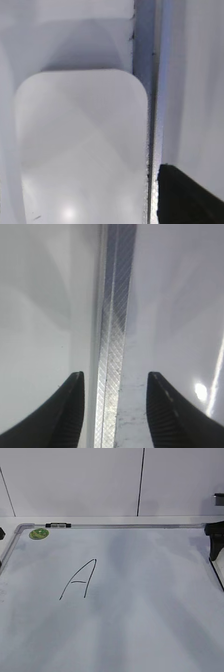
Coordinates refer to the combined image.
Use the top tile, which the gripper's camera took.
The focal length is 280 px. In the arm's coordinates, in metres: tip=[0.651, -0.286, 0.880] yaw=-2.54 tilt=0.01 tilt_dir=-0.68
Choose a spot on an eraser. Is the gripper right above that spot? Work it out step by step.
Eraser: at (79, 112)
Where the gripper would land: (76, 152)
Offset right in the image ≈ 0.001 m
Offset up in the image ≈ 0.023 m
Image right, in the arm's axes = (cos(yaw), sin(yaw)) = (cos(-2.54), sin(-2.54)) = (-0.824, -0.566)
Image up, in the arm's axes = (-sin(yaw), cos(yaw)) = (0.566, -0.824)
Move = offset right × image right + offset up × image up = 0.001 × (-0.824, -0.566) + 0.023 × (0.566, -0.824) = (0.012, -0.020) m
Goal = tip + move = (0.651, -0.286) + (0.012, -0.020) = (0.663, -0.306) m
Length of the move = √(0.012² + (-0.020)²) = 0.023 m
Lined up (within 0.02 m)? 0.023 ≥ 0.02, so no
